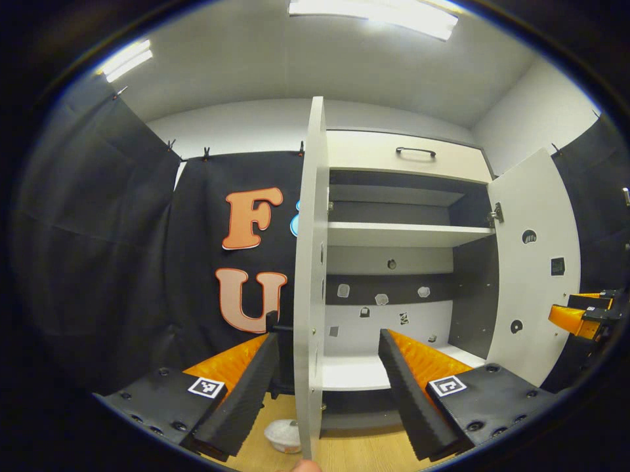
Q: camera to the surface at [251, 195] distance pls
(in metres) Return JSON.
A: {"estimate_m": 0.950}
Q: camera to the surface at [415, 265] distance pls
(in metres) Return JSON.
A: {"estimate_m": 0.686}
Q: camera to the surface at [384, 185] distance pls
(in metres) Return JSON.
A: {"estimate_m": 0.590}
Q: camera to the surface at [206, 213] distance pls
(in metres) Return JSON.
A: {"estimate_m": 0.924}
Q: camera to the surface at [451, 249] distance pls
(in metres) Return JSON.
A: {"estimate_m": 0.696}
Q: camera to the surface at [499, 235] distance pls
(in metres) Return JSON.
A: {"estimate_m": 0.417}
